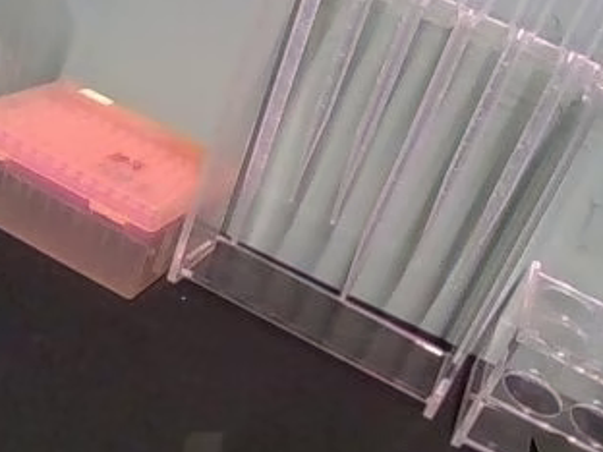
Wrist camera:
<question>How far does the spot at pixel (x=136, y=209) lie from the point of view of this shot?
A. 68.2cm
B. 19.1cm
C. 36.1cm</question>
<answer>C</answer>
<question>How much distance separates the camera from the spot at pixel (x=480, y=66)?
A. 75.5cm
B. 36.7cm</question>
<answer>B</answer>
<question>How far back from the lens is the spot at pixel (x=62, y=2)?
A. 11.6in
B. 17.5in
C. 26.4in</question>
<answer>B</answer>
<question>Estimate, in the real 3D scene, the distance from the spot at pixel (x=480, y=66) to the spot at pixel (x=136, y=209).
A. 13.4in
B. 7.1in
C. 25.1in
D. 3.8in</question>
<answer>B</answer>
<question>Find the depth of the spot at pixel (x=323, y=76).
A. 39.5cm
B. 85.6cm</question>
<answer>A</answer>
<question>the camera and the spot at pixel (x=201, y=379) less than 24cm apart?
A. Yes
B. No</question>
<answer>B</answer>
